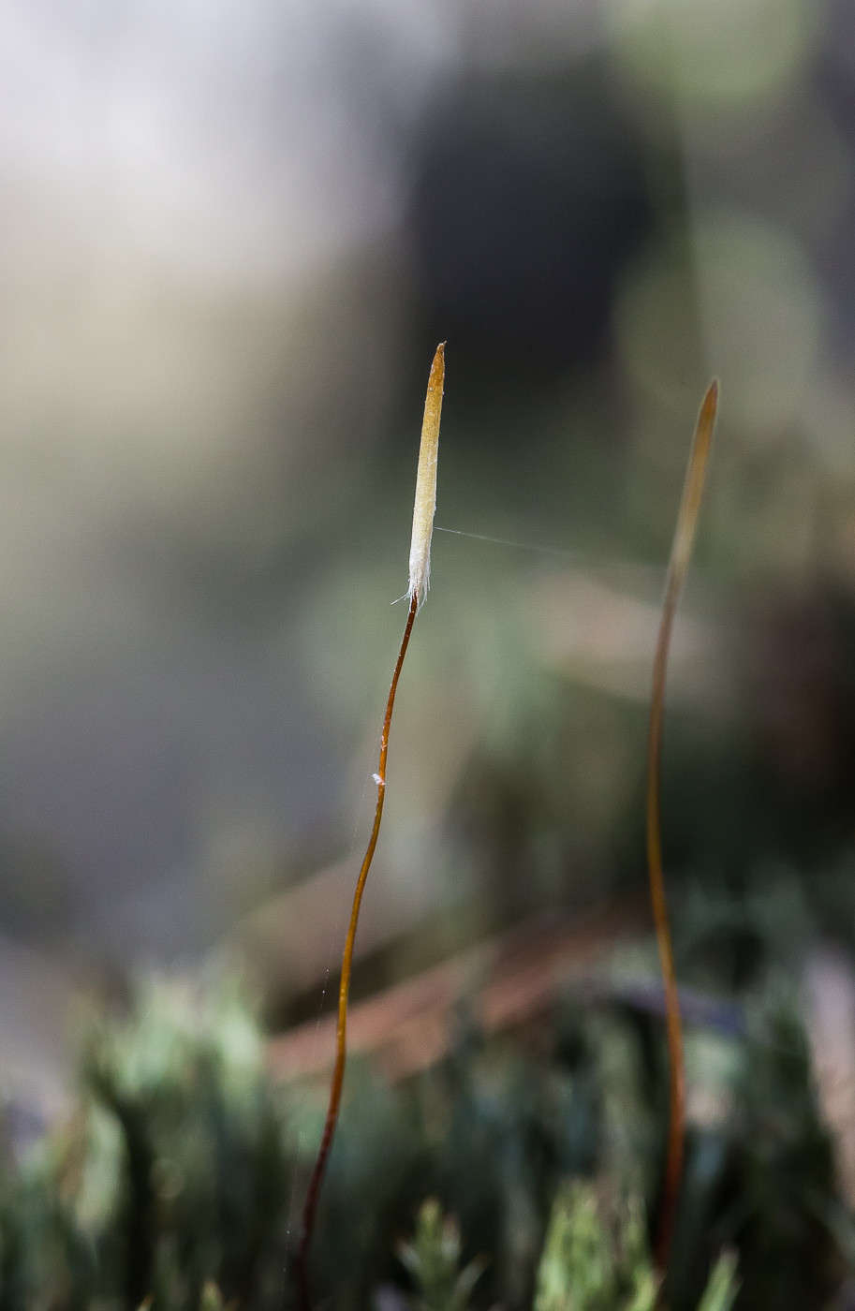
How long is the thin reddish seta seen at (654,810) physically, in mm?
36
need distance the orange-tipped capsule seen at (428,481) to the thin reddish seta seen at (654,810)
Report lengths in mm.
17
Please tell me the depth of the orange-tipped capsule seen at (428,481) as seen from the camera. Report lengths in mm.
39
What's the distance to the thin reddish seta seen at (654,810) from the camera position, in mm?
47
